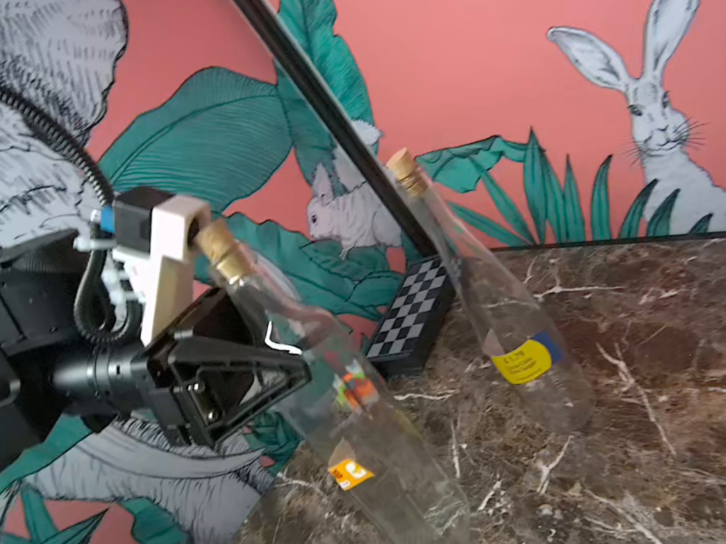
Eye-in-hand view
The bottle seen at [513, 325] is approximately 2.2 inches in width.
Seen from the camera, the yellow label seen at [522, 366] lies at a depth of 18.6 inches.
